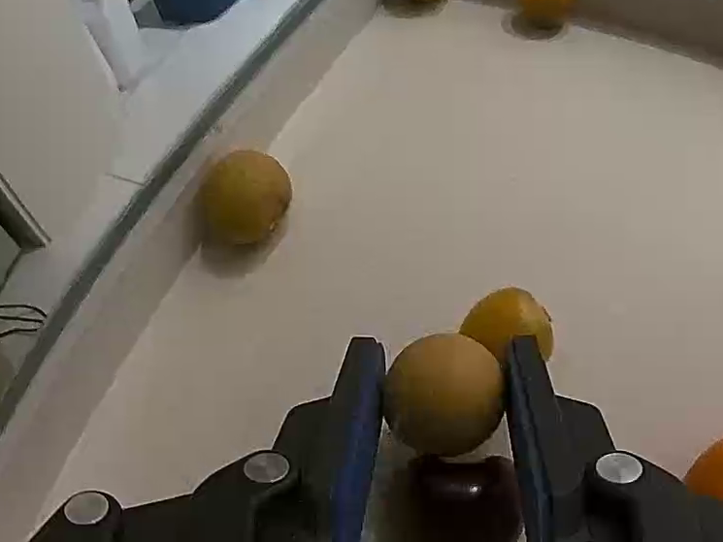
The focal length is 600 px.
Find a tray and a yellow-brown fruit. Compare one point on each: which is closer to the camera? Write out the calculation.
Tray: pixel (633, 159), depth ≈ 19.1 cm
Yellow-brown fruit: pixel (245, 198), depth ≈ 15.4 cm
Comparison: 15.4 < 19.1
Closer to the camera: yellow-brown fruit
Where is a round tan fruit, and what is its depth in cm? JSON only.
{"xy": [443, 394], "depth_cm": 10.2}
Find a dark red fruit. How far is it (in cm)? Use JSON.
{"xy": [463, 513], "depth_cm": 10.5}
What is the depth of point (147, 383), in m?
0.139
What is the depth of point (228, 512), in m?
0.067
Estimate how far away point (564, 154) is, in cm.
19.1
